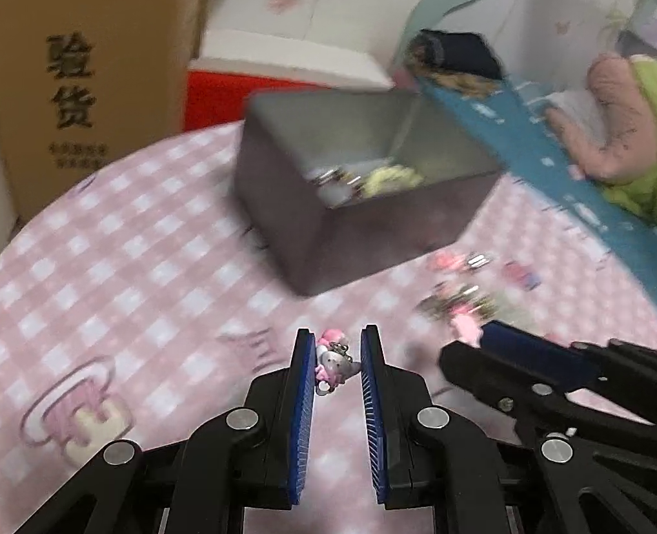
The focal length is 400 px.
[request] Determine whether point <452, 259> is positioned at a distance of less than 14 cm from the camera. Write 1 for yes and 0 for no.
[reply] 0
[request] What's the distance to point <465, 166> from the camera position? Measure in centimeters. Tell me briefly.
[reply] Measured from the camera, point <465, 166> is 25.8 cm away.
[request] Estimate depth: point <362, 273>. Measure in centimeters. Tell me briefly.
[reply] The camera is separated from point <362, 273> by 22.5 cm.
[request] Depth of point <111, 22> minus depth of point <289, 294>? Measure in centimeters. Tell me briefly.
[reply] The extra depth of point <111, 22> over point <289, 294> is 34.4 cm.
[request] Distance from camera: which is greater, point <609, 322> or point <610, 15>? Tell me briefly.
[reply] For point <609, 322> versus point <610, 15>, the deeper object is point <610, 15>.
